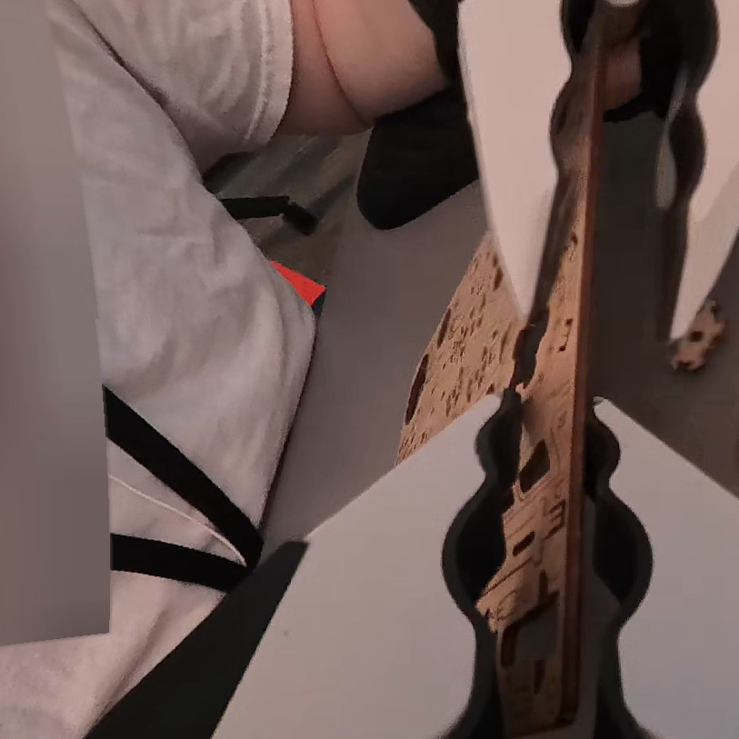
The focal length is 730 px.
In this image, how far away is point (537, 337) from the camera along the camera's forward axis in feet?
0.515

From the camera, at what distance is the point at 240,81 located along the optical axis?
1.379ft

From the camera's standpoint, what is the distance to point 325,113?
0.447 m

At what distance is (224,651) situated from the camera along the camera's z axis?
0.272 feet

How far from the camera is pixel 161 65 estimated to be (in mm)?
409

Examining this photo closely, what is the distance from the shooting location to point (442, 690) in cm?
7.2

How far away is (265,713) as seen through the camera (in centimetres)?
7.4
